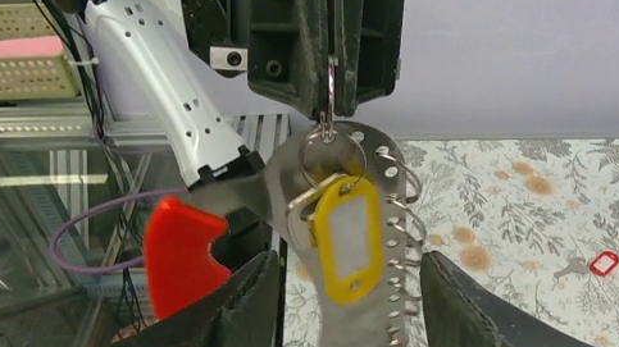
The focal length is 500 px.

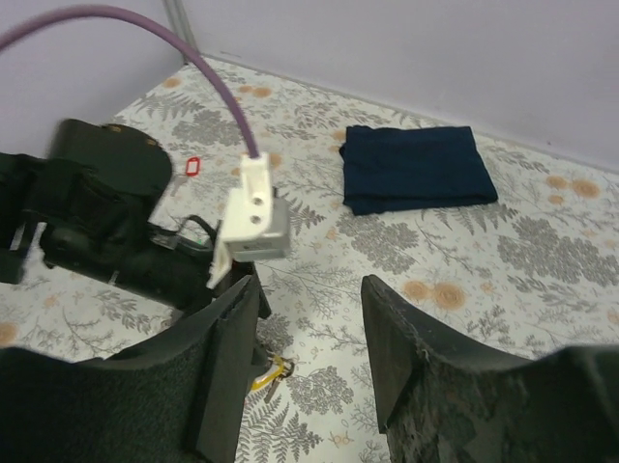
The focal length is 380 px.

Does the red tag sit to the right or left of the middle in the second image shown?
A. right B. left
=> B
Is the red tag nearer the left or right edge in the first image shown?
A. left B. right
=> B
